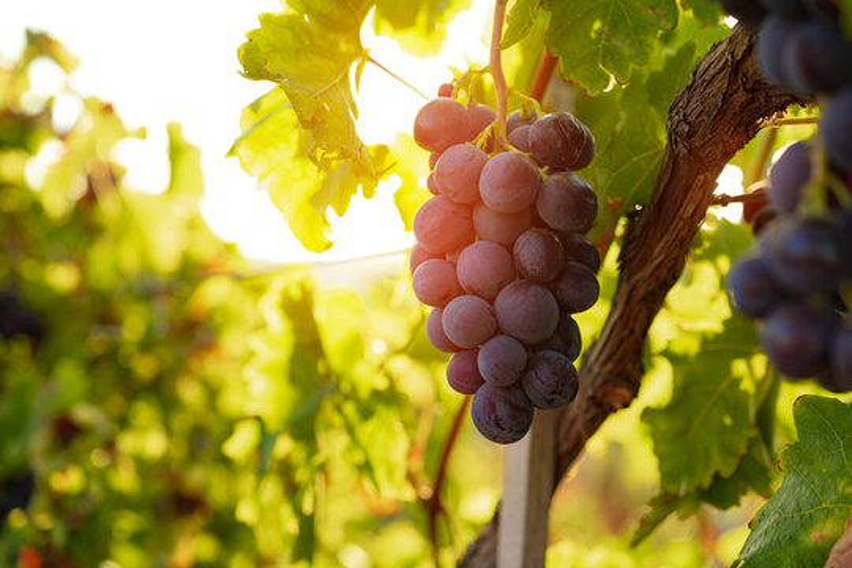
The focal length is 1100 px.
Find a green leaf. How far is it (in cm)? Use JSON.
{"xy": [704, 412], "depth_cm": 52.2}
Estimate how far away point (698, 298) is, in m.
0.552
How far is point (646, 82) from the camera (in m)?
0.470
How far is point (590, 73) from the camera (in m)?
0.415
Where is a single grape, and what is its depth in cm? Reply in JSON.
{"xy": [805, 254], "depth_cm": 25.7}
